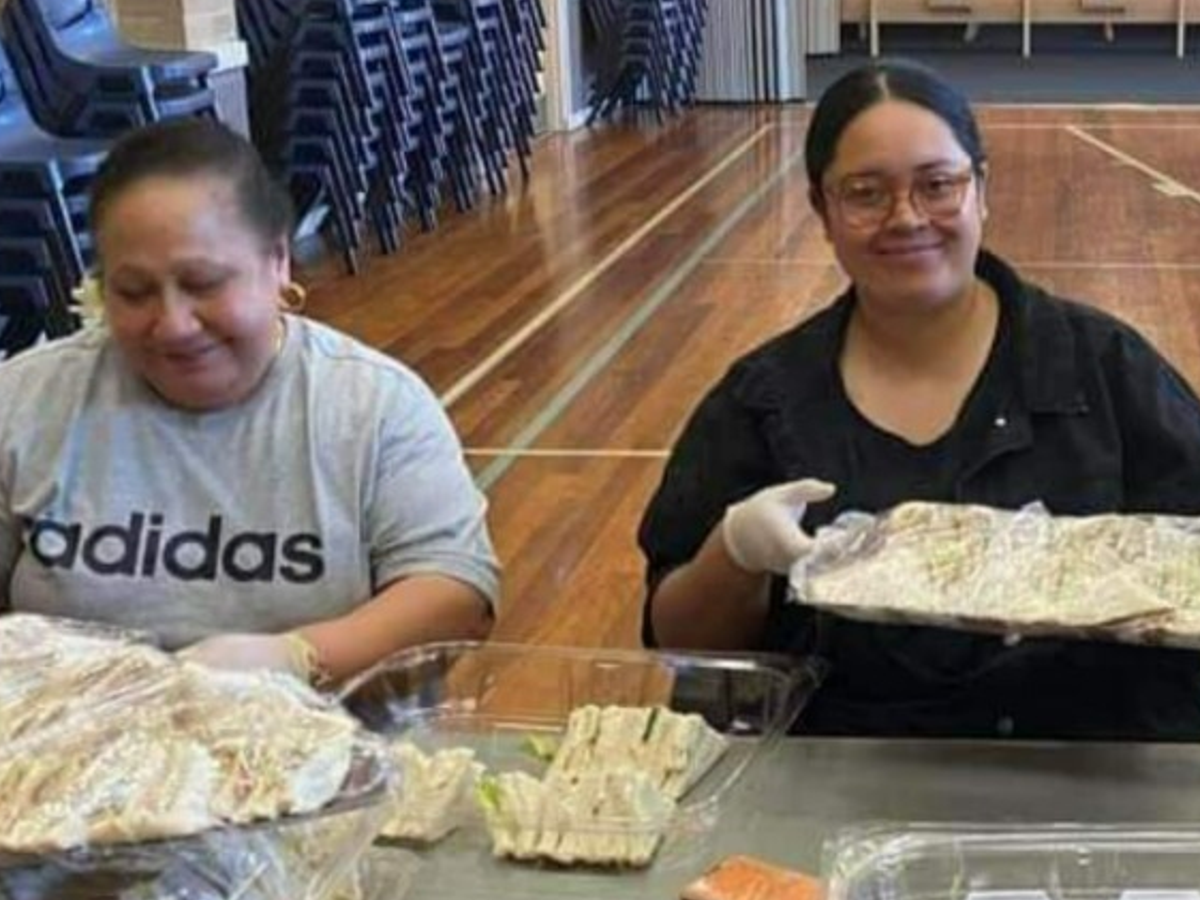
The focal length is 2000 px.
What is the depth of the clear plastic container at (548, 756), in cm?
154.0
